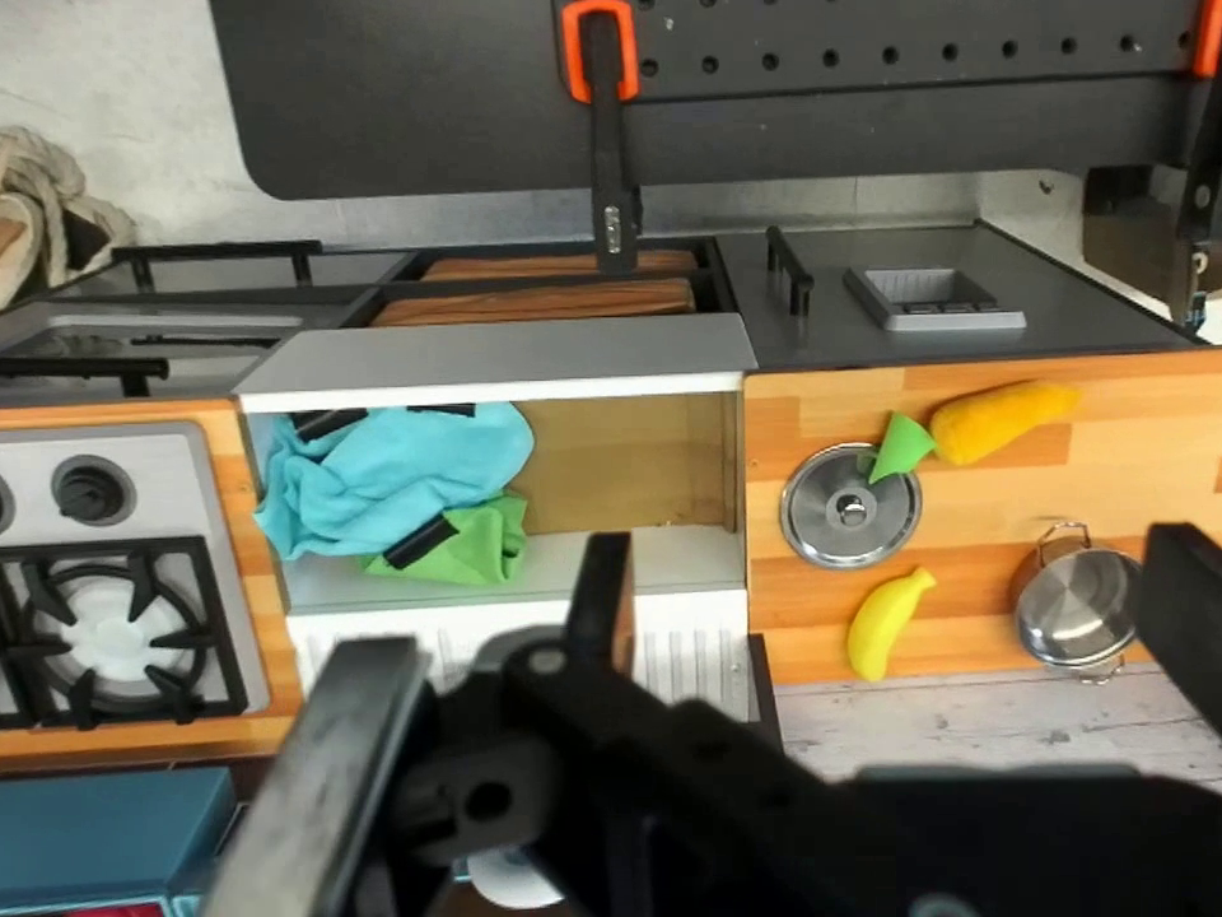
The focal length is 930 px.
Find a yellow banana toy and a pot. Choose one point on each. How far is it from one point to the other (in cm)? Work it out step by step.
Yellow banana toy: at (887, 622), depth ≈ 69.0 cm
Pot: at (1074, 608), depth ≈ 69.7 cm
Offset across the image ≈ 14.1 cm
Depth offset = 69.7 - 69.0 = 0.7 cm
Total distance = √(offset across the image² + depth offset²) = √(14.1² + 0.7²) = 14.1 cm
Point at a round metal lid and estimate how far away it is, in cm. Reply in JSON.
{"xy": [849, 506], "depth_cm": 66.3}
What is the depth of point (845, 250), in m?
1.07
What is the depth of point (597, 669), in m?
0.12
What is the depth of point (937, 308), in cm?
83.7
